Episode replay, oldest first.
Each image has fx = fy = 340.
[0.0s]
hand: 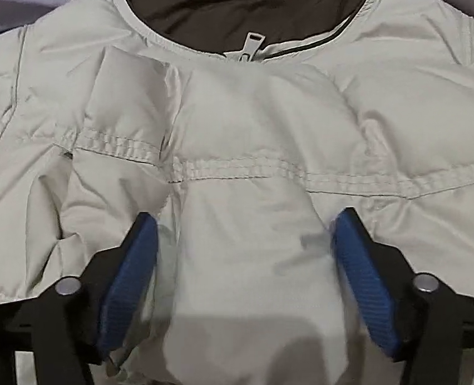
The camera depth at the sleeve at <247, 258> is 111 millimeters.
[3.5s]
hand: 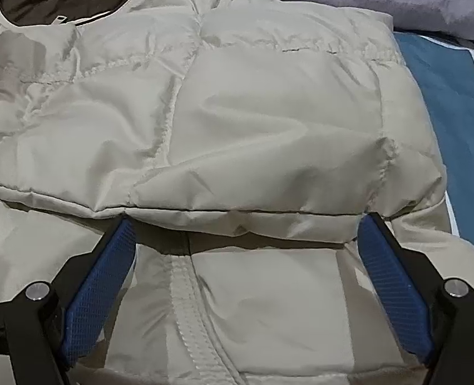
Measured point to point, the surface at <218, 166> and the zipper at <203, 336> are 57 millimeters apart.
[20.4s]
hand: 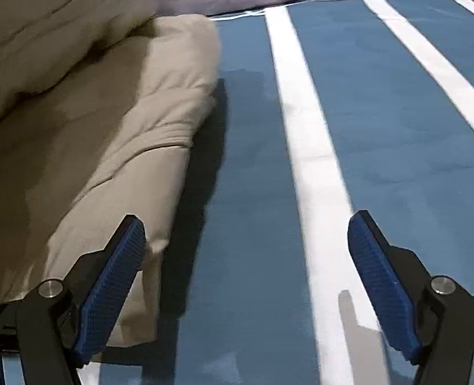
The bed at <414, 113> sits 212 millimeters from the camera.
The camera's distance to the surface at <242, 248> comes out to 174 millimeters.
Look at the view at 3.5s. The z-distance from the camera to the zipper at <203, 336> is 103 millimeters.
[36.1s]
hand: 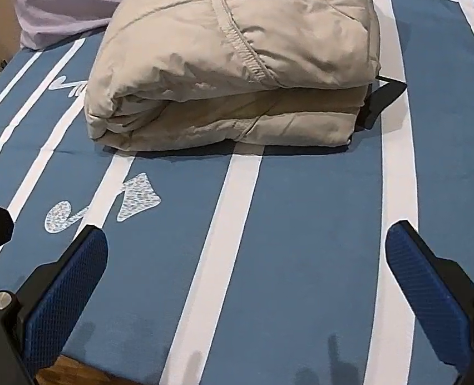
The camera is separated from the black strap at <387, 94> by 279 millimeters.
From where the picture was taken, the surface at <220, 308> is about 221 millimeters away.
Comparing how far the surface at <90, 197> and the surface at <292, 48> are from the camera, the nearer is the surface at <292, 48>.
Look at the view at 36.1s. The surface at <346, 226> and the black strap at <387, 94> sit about 138 millimeters from each other.
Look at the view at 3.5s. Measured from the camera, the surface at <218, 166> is 114 millimeters away.
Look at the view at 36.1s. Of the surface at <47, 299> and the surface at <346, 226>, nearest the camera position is the surface at <47, 299>.
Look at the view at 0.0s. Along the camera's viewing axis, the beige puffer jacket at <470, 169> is 120 millimeters out.
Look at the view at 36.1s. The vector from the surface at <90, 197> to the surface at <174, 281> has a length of 132 millimeters.
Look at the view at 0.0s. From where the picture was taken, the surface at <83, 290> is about 78 millimeters away.
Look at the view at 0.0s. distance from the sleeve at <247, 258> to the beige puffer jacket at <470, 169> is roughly 100 millimeters
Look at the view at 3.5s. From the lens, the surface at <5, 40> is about 192 millimeters away.
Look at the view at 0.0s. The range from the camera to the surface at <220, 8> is 200 millimeters.
